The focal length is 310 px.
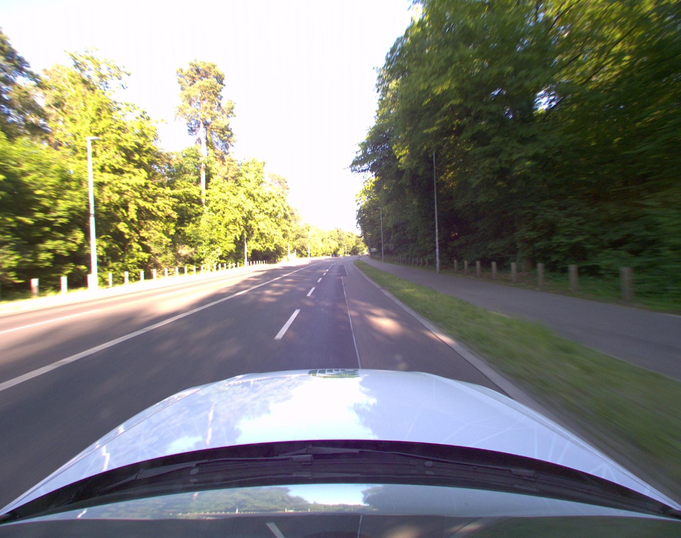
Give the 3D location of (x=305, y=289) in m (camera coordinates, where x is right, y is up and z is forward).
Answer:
(-1.65, -0.90, 14.37)

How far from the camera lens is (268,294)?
1255cm

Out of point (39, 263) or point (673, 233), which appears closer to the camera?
point (673, 233)

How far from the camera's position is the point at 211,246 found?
35.9 metres

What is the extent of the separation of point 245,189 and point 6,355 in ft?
147

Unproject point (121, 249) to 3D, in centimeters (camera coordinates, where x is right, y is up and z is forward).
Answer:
(-1666, 146, 2273)

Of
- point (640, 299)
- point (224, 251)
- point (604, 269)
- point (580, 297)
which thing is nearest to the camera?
point (640, 299)

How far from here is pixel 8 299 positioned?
44.0 ft

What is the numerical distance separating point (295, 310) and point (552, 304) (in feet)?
22.4

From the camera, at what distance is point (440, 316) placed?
25.0ft

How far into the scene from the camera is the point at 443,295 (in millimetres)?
10498

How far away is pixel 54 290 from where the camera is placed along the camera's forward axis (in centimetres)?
1734

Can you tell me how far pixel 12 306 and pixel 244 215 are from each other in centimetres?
3079

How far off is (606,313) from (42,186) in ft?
72.8

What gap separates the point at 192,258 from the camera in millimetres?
33973

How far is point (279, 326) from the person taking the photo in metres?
6.76

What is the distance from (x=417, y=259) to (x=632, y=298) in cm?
2165

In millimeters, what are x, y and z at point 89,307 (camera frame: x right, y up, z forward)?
(-8137, -1220, 9777)

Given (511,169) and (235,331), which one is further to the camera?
(511,169)

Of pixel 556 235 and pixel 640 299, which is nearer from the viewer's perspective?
pixel 640 299

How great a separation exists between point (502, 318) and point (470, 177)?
32.7 ft

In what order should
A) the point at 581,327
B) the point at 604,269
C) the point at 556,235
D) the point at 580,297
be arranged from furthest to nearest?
the point at 556,235 > the point at 604,269 > the point at 580,297 > the point at 581,327

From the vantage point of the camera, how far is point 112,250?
2037 cm
